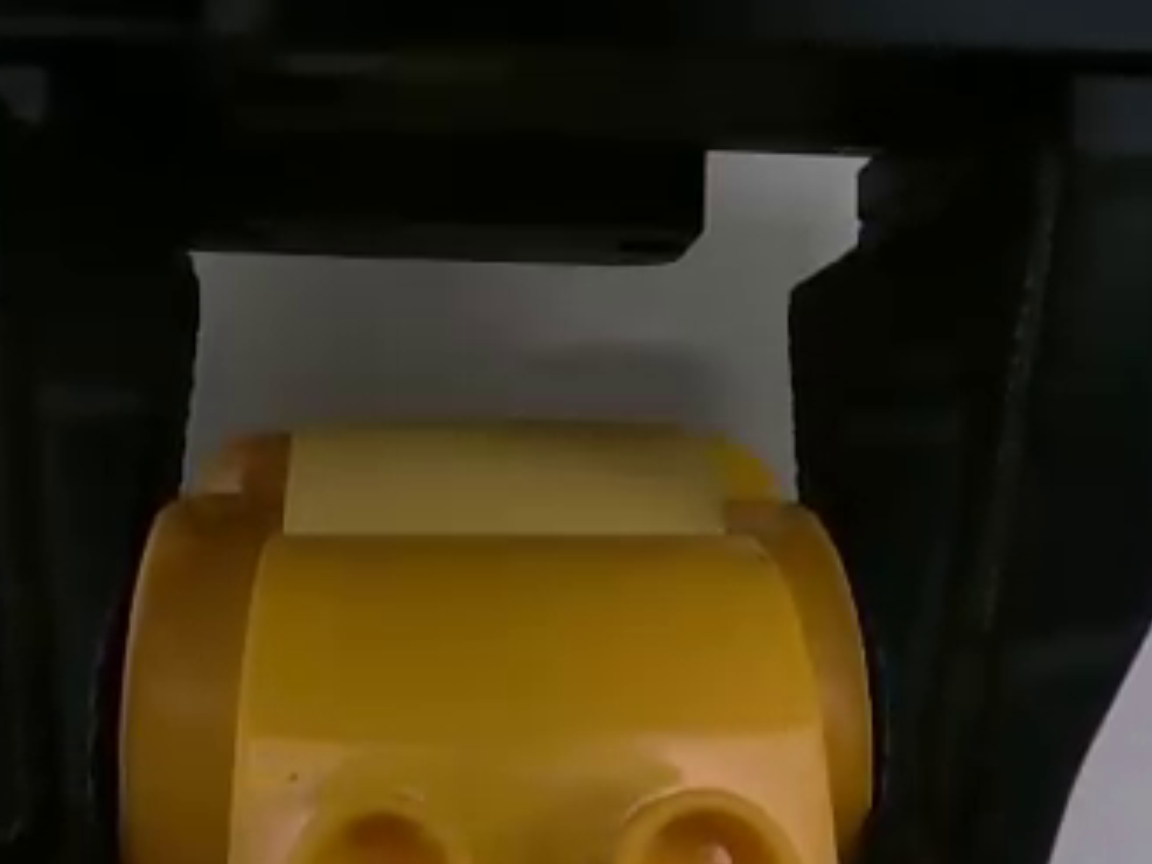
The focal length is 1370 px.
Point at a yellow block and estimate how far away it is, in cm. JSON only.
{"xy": [495, 813], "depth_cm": 7.5}
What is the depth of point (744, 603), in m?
0.084
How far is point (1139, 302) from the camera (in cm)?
8.2
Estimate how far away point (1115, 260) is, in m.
0.082
